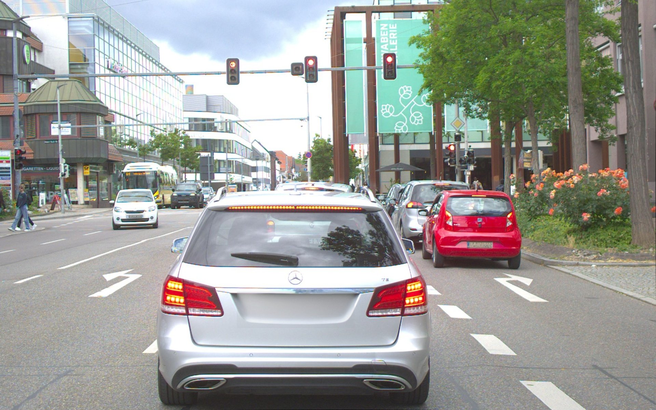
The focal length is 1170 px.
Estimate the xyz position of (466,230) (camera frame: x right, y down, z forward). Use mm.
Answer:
(2583, 540, 21511)

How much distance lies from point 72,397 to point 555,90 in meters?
26.2

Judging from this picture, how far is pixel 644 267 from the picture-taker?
21.2 m

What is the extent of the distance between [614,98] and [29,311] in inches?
1211

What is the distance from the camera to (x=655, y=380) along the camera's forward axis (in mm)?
9271

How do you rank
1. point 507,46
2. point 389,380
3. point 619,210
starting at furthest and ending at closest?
point 507,46 → point 619,210 → point 389,380

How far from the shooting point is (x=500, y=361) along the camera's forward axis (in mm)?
10152

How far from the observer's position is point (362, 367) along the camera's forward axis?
6.95 metres

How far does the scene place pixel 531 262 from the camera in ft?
77.5

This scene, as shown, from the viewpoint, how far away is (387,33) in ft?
249

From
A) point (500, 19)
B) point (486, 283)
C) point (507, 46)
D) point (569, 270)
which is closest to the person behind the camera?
point (486, 283)

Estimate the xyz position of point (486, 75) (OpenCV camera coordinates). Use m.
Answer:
(4.74, -3.67, 34.55)

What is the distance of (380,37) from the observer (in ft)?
248

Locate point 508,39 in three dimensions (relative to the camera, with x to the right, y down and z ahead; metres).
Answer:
(6.04, -5.32, 38.82)

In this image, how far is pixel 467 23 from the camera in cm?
3406

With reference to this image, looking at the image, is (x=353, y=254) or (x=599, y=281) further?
(x=599, y=281)

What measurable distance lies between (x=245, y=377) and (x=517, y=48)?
2748 centimetres

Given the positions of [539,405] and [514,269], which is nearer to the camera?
[539,405]

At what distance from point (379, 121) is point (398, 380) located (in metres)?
69.0

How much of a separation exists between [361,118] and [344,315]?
6931cm

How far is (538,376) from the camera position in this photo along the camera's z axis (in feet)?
30.7

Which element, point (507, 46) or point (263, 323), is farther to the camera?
point (507, 46)

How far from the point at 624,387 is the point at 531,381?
0.70 meters
